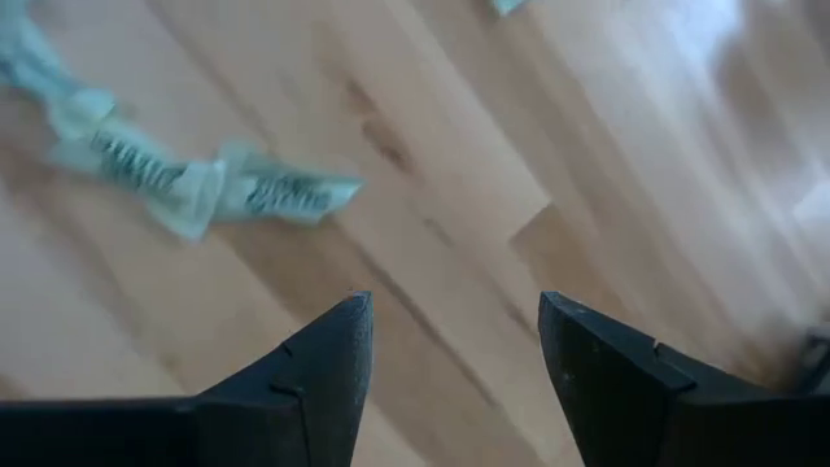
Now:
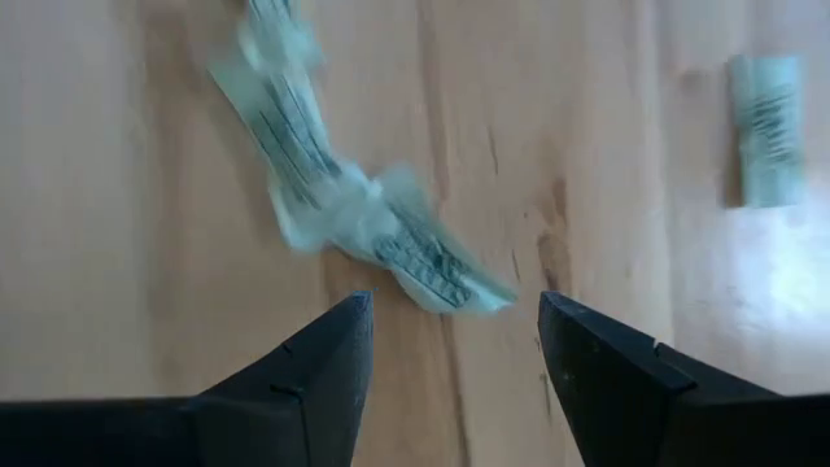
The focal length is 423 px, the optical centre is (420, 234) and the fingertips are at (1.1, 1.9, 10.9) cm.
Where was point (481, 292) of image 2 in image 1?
[335, 188]
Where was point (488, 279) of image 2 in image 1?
[336, 178]
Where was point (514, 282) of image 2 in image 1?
[357, 169]
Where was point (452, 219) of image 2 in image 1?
[288, 151]
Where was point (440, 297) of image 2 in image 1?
[309, 209]
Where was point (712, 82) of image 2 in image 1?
out of view
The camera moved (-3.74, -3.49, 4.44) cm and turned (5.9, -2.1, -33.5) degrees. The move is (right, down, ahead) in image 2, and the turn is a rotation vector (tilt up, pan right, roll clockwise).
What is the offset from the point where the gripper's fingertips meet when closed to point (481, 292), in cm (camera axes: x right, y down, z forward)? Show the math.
Match in image 1: (335, 188)
Lens distortion: small
Without the rotation = (335, 188) rotated by (-5.9, 2.1, 33.5) degrees = (378, 195)
Parallax in x = 378 - 481 = -103 px
Pixels from centre = 378 - 420 = -42 px
Depth = (focal length * move right - pixels from centre * move ahead) / parallax = (423 * (-3.74) - (-42) * 4.44) / (-103) = (-1582.02 - (-186.48)) / (-103) = -1395.54 / (-103) = 13.5 cm
Right of the camera = (x - centre x) * depth / focal length = (481 - 420) * 13.5 / 423 = 1.9 cm
Down from the camera = (y - centre y) * depth / focal length = (292 - 234) * 13.5 / 423 = 1.9 cm
From the fingertips = (right, down, depth) - fingertips = (1.9, 1.9, 13.5) - (1.1, 1.9, 10.9) = (0.8, 0.0, 2.6) cm
If I closed now, would that point be between the fingertips? no
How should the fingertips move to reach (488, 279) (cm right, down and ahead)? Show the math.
Match in image 1: (336, 178)
Lens distortion: small
Without the rotation = (336, 178) rotated by (-5.9, 2.1, 33.5) degrees = (384, 188)
Parallax in x = 384 - 488 = -104 px
Pixels from centre = 384 - 420 = -36 px
Depth = (focal length * move right - pixels from centre * move ahead) / parallax = (423 * (-3.74) - (-36) * 4.44) / (-104) = (-1582.02 - (-159.84)) / (-104) = -1422.18 / (-104) = 13.7 cm
Right of the camera = (x - centre x) * depth / focal length = (488 - 420) * 13.7 / 423 = 2.2 cm
Down from the camera = (y - centre y) * depth / focal length = (279 - 234) * 13.7 / 423 = 1.5 cm
From the fingertips = (right, down, depth) - fingertips = (2.2, 1.5, 13.7) - (1.1, 1.9, 10.9) = (1.1, -0.4, 2.8) cm
If I closed now, would that point be between the fingertips? no
